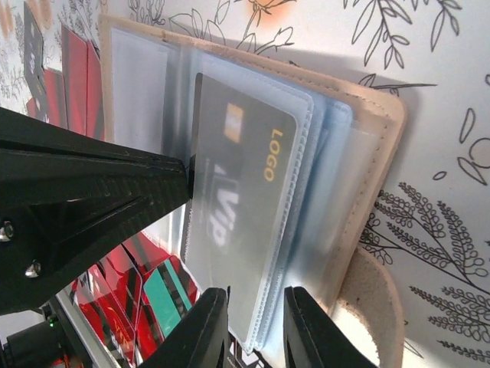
1. Which way to the red VIP card located at (74, 46) from the tool tip, left or right? Reply in plain English.
Horizontally, the red VIP card located at (74, 46) is offset from the gripper to the left.
2. Shift the hand to face the black Vip card located at (246, 129): how much over and up or down? Reply in plain English.
The alignment correction needed for the black Vip card located at (246, 129) in the tool frame is 0.5cm to the left and 4.4cm up.
3. What distance along the pointing axis separates the jaws from the black Vip card located at (246, 129)? Reply in plain English.
Along the tool axis, the black Vip card located at (246, 129) sits beyond the tool tip by 2.7cm.
4. Distance from the jaw tips to the red VIP card located at (74, 46) along the approach axis? Reply in plain English.
Along the tool axis, the red VIP card located at (74, 46) sits beyond the tool tip by 16.6cm.
